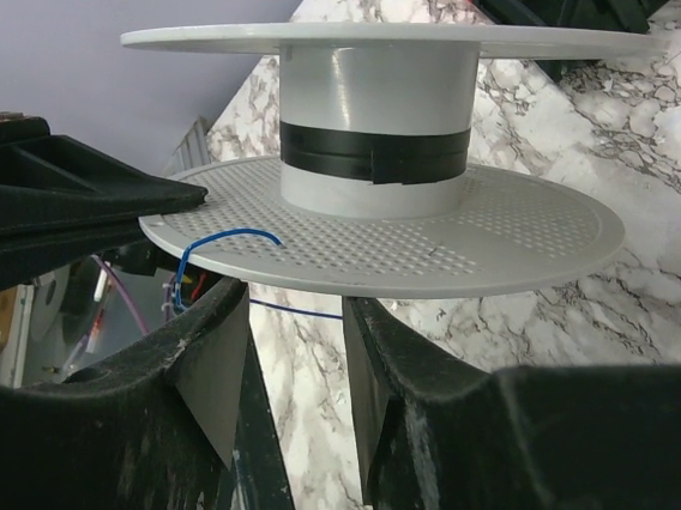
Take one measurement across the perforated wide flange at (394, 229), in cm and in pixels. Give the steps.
True size ≈ 17.3 cm
Opposite edges: (140, 220), (622, 238)
Apparent size = sqrt((622 - 140)^2 + (238 - 220)^2) = 482 px
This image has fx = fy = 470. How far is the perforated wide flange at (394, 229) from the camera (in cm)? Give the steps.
Distance = focal length * true size / apparent size = 470 * 17.3 / 482 = 16.9 cm
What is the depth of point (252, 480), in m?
0.456
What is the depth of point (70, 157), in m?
0.201
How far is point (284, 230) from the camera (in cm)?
16.3
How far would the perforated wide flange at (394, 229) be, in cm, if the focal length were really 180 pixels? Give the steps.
Distance = focal length * true size / apparent size = 180 * 17.3 / 482 = 6.5 cm
